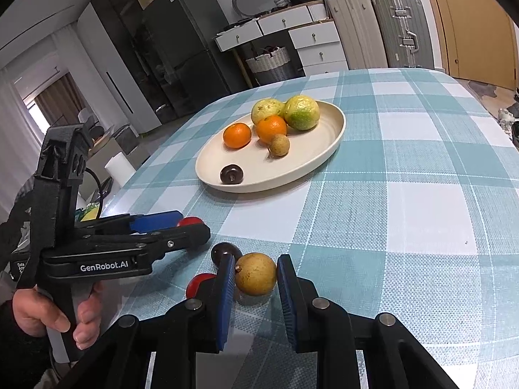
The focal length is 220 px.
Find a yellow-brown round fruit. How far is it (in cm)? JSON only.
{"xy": [255, 273], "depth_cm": 12.0}
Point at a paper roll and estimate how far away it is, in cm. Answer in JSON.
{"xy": [120, 168], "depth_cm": 57.6}
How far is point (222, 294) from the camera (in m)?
0.084
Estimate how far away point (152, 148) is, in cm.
231.9
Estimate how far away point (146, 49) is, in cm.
178.7
